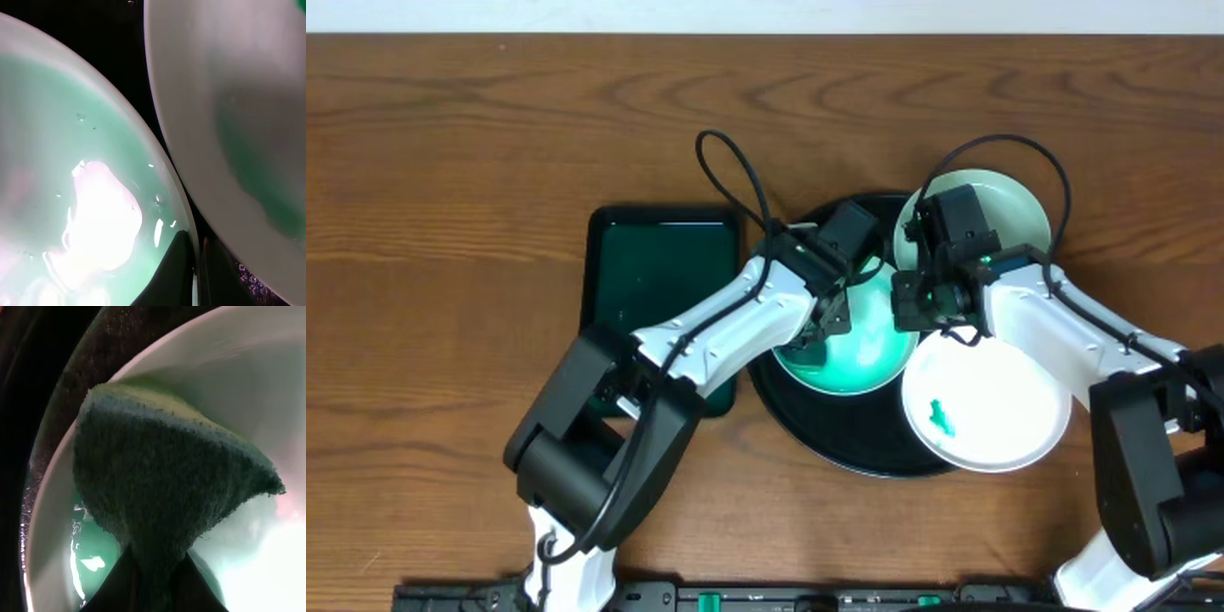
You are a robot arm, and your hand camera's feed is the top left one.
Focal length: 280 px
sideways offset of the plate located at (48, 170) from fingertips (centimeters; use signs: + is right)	-5.5
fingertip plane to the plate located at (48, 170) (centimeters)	2.1
